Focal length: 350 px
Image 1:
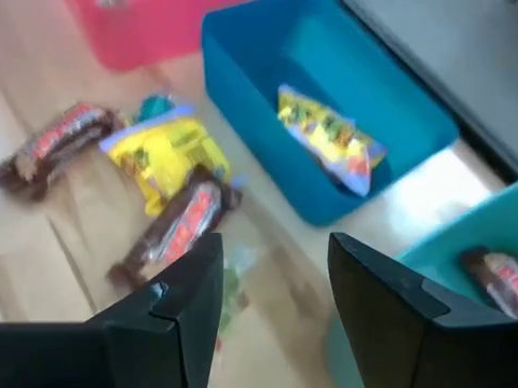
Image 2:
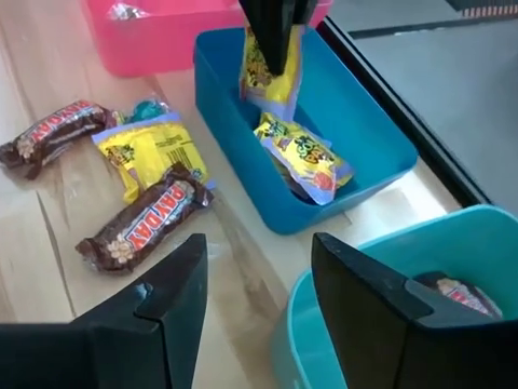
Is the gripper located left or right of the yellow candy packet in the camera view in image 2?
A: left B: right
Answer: B: right
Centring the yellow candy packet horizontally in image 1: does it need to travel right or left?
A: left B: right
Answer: B: right
